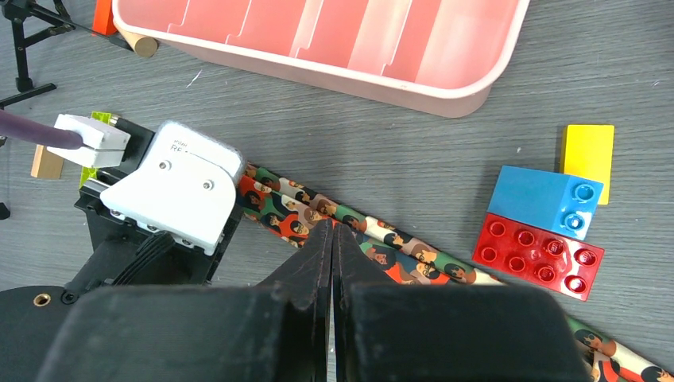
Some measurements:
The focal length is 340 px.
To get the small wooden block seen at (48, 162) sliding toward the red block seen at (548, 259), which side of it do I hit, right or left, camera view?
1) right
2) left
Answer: 2
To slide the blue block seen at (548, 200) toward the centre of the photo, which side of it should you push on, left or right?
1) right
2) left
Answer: 1
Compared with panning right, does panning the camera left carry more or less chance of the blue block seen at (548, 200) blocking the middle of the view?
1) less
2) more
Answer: 1
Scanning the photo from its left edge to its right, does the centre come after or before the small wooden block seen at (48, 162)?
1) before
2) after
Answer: 2
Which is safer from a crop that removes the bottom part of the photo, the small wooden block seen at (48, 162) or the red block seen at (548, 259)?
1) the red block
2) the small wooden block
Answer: 2
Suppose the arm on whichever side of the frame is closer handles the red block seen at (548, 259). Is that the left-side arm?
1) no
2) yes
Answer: 1
